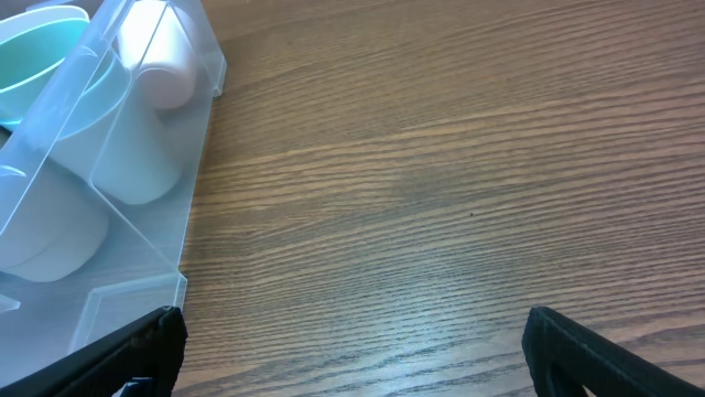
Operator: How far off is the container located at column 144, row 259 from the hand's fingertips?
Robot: The gap is 17.7 centimetres.
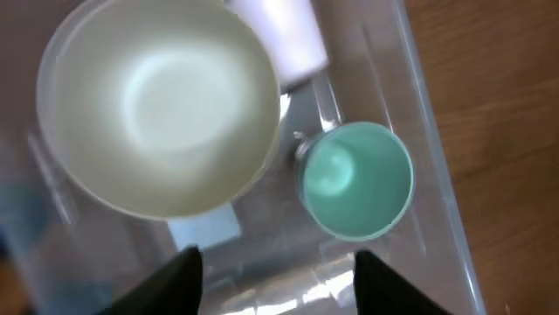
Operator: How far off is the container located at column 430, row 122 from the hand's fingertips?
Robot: The gap is 29.0 centimetres.
